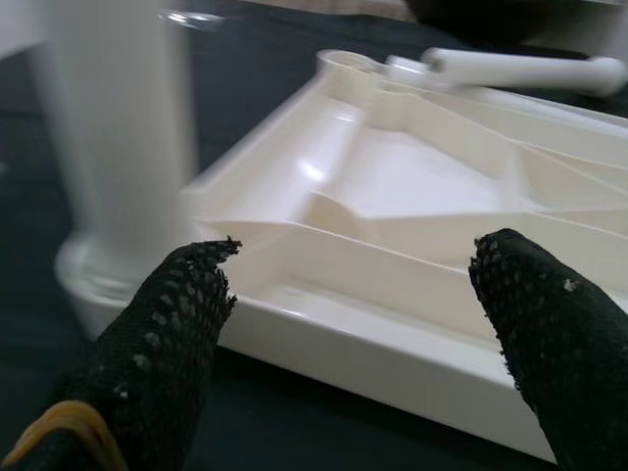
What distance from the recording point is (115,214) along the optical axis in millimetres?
129

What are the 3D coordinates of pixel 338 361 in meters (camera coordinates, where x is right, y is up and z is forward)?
(0.008, -0.043, 0.140)

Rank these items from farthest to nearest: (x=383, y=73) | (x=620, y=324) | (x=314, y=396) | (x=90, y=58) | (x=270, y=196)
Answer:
(x=383, y=73), (x=270, y=196), (x=314, y=396), (x=90, y=58), (x=620, y=324)

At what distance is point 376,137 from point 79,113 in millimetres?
224

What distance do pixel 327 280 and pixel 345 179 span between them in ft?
0.313

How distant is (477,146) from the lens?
11.05 inches

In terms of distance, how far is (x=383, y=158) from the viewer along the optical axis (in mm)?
278

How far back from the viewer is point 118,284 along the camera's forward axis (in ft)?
0.477

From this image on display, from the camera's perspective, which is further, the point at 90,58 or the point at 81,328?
the point at 81,328

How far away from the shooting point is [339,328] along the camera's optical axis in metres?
0.130

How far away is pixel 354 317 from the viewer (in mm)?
167

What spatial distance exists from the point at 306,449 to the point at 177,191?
0.310 feet

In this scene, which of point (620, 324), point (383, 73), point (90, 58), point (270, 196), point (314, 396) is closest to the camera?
point (620, 324)

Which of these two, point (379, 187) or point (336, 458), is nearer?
point (336, 458)

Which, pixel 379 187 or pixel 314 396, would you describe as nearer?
pixel 314 396

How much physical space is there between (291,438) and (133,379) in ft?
0.302

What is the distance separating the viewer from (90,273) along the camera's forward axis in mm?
145

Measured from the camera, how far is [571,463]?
6.6 cm

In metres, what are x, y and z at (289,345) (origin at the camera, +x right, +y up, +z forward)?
(-0.009, -0.038, 0.142)

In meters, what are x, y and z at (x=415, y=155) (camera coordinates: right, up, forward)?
(0.071, 0.057, 0.287)

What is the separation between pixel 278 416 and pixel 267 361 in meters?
0.020

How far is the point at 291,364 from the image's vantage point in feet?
0.487

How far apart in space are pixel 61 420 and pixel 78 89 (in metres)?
0.089
